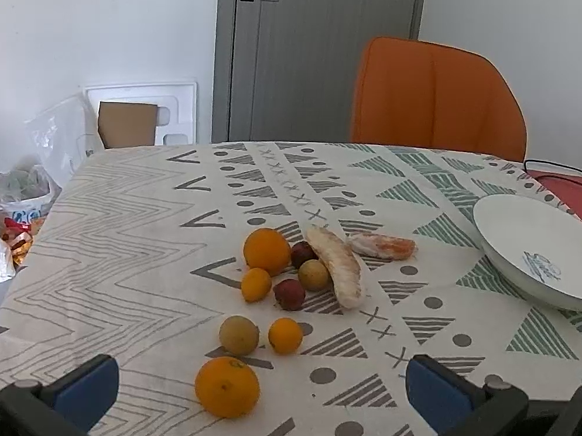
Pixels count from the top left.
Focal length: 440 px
Q: Hey, how wide's the small yellow fruit @ (238, 333)? Measure in cm.
A: Something like 2.8 cm.
Q: Find which of the white plate @ (553, 256) and the small yellow fruit @ (238, 333) lies farther from the camera.
A: That would be the white plate.
